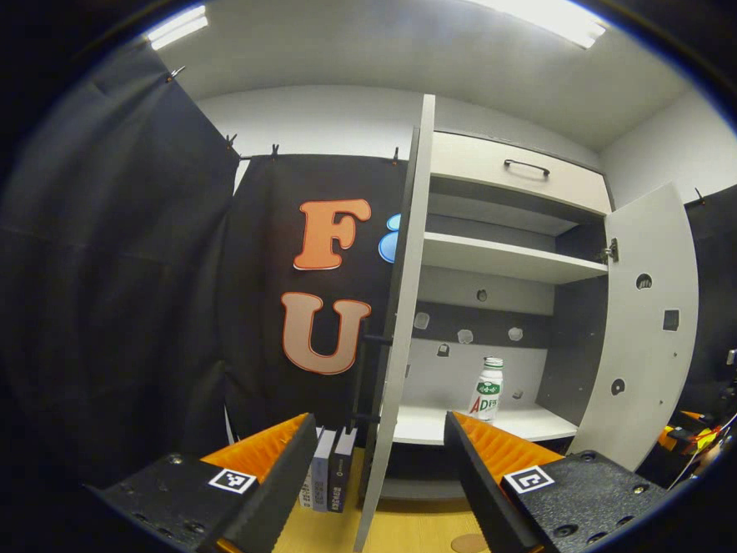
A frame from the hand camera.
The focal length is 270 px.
[request] How far does the camera sit from the spot at pixel 249,268? [centimeters]
[reply] 93.5 cm.
[request] how far away is the spot at pixel 279,113 from the camera in this shot
[centimeters]
[reply] 174.9 cm.
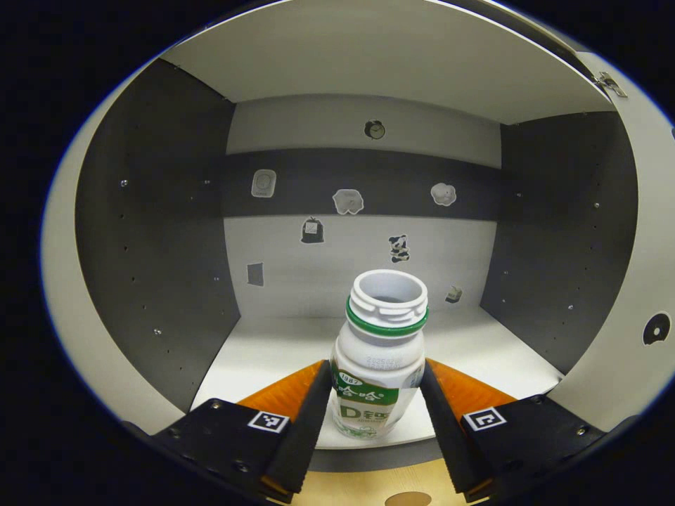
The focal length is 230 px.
[request] How far does the camera sit from the spot at pixel 337,293? [centimeters]
[reply] 38.0 cm.
[request] how far away is the spot at pixel 508,135 from the camera in this shot
[centimeters]
[reply] 27.4 cm.
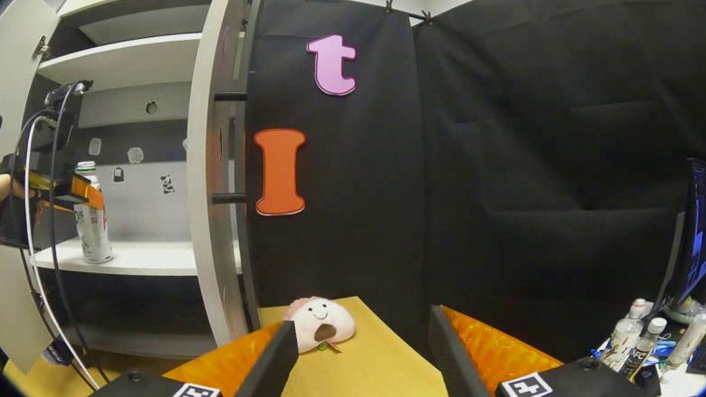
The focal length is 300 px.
[request] How far does the camera sit from the spot at pixel 339,365? [centimeters]
[reply] 66.2 cm.
[request] how far away is the spot at pixel 434,57 from the camera in this shot
[centimeters]
[reply] 117.1 cm.
